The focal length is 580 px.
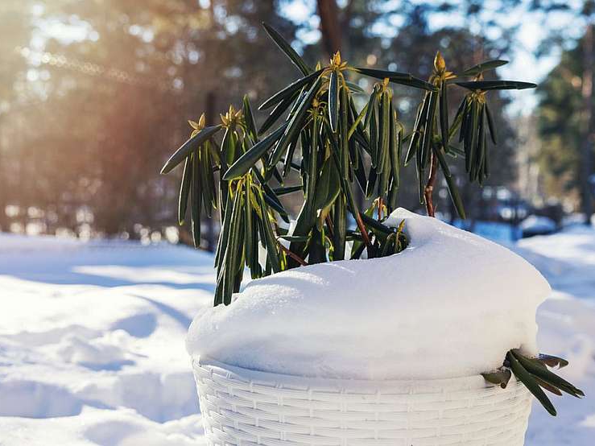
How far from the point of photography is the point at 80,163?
681cm

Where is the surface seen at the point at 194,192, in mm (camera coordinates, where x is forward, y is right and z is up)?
(1247, -222, 65)

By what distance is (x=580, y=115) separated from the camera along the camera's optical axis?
52.6 feet

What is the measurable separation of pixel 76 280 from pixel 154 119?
133 inches

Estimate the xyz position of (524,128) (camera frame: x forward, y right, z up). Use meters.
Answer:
(37.84, 14.90, 6.21)

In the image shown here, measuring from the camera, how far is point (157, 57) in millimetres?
8362

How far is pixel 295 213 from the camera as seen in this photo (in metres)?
7.72

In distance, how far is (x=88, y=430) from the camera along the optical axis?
1.53 meters

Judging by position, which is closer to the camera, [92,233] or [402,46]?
[92,233]

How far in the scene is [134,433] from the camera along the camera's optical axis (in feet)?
5.09

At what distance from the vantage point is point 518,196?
504 inches

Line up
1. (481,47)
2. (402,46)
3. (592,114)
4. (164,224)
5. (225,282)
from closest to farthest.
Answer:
(225,282) → (164,224) → (481,47) → (402,46) → (592,114)

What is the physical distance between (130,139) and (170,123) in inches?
23.0

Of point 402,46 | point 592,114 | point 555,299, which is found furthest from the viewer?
point 592,114

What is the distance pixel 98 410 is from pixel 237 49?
7.24m

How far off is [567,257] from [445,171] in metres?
7.40

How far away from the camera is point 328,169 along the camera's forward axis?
3.73ft

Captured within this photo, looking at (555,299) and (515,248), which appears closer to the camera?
(555,299)

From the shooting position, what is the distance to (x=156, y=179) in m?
6.68

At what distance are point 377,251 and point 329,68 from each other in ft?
1.34

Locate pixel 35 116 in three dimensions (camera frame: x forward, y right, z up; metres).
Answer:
(7.88, -3.55, 1.45)

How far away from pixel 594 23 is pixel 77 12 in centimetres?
1230

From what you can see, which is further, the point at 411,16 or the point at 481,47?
the point at 411,16
